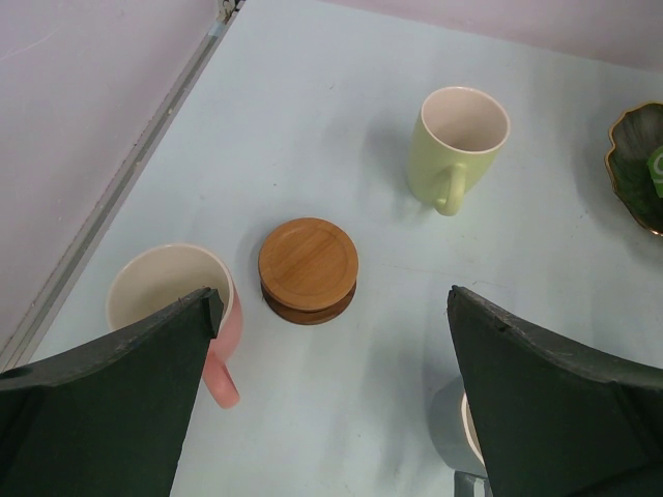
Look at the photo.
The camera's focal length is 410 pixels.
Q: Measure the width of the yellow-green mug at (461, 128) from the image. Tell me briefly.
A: About 76 mm, judging by the image.
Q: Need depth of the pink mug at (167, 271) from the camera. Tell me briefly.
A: Roughly 297 mm.
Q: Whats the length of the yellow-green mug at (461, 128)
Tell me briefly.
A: That's around 115 mm.
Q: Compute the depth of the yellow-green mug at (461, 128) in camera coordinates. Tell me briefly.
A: Roughly 400 mm.
